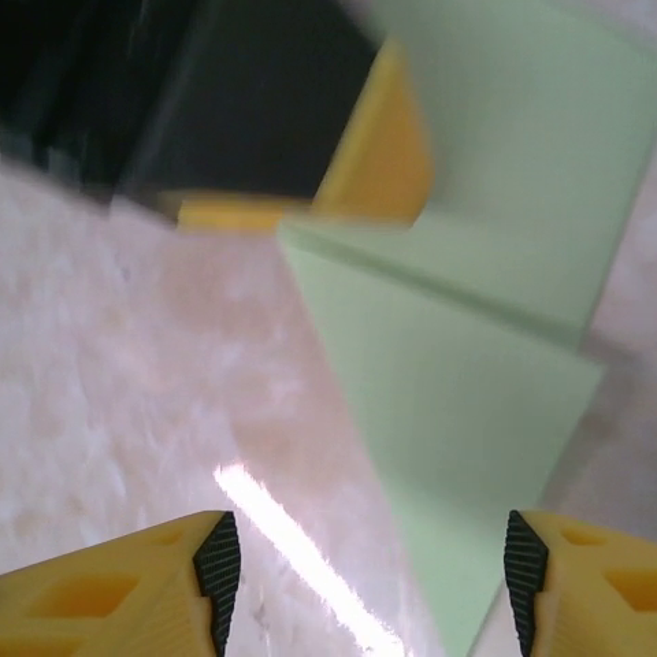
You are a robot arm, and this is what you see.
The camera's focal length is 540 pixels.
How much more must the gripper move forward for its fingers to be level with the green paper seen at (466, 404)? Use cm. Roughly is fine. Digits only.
8

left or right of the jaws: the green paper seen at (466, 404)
right

